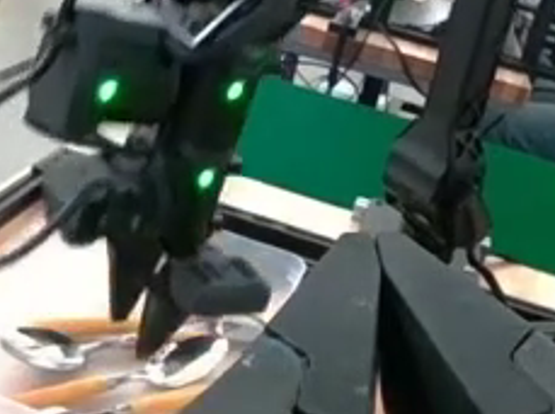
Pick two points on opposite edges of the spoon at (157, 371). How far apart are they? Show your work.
Actual span ≈ 13.7 cm
Endpoints: (54, 406), (229, 348)
Span in pixels = √((229 - 54)² + (406 - 348)²) = 184 px
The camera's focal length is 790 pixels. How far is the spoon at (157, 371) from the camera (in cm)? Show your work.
Depth = focal length · actual span / span in pixels = 790 · 13.7 / 184 = 58.8 cm
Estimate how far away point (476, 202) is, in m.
0.682
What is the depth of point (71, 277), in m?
0.647
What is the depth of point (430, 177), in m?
0.662
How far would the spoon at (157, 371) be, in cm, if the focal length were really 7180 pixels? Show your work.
Depth = focal length · actual span / span in pixels = 7180 · 13.7 / 184 = 534.6 cm
